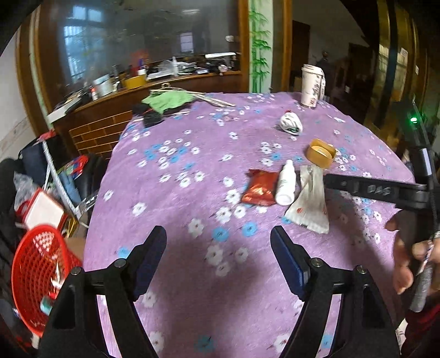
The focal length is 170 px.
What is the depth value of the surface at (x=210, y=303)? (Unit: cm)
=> 16cm
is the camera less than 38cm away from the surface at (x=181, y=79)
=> No
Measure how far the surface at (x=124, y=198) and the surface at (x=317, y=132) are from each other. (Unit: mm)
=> 519mm
